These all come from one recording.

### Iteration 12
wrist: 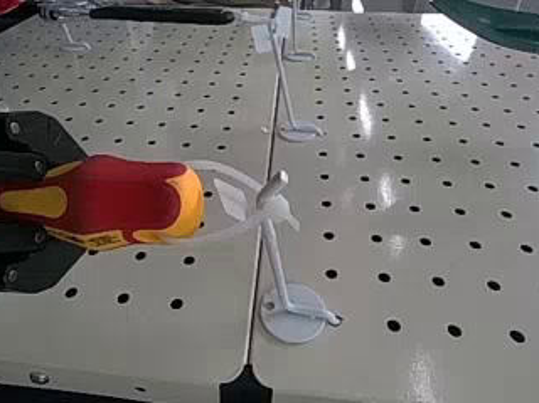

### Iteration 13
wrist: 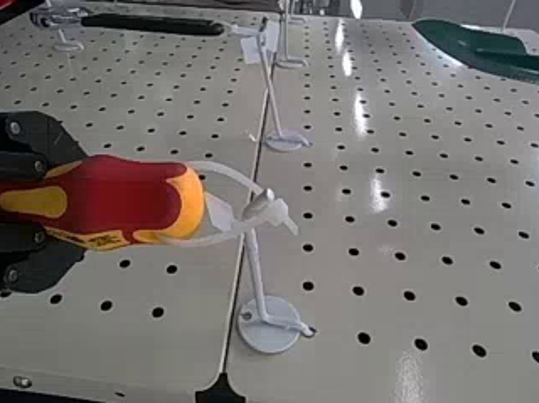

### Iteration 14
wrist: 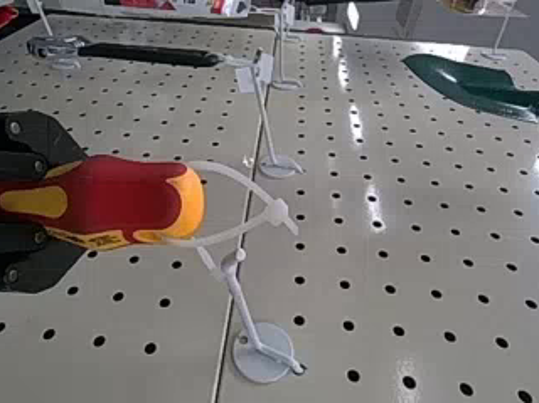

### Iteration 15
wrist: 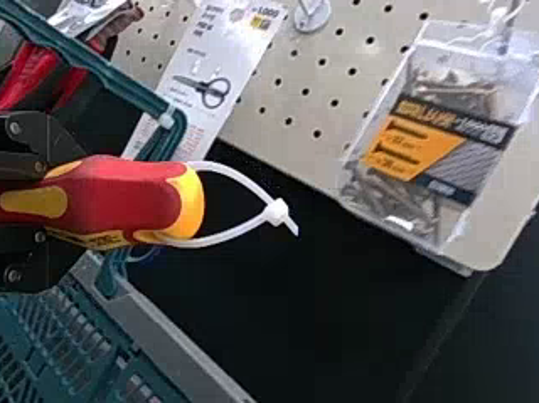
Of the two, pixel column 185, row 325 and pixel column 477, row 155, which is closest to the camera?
pixel column 477, row 155
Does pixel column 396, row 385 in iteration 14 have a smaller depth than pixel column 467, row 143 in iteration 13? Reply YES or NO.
YES
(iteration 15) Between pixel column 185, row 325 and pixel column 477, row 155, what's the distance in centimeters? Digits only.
28
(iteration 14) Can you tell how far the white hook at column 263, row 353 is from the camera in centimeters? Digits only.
20
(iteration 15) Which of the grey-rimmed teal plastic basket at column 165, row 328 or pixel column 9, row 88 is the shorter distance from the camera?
grey-rimmed teal plastic basket at column 165, row 328
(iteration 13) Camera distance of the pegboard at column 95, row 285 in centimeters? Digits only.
20
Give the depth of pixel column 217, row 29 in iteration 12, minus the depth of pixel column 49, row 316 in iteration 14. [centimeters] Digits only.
32
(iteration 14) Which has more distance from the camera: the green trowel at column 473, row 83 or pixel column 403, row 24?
pixel column 403, row 24
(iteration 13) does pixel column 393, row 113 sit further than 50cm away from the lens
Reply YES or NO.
NO
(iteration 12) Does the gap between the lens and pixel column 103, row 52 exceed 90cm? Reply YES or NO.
NO
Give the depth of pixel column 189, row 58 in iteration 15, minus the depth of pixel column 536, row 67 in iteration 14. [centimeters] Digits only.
-30
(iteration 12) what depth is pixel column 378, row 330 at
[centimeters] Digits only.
18
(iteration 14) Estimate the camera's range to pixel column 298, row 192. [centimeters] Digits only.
30
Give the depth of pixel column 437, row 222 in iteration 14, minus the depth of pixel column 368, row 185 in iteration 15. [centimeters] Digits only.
10
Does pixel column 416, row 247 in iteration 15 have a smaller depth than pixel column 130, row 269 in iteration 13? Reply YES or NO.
NO
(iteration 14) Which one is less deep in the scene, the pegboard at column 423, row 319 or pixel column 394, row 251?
pegboard at column 423, row 319
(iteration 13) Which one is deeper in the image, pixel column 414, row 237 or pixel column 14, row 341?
pixel column 414, row 237
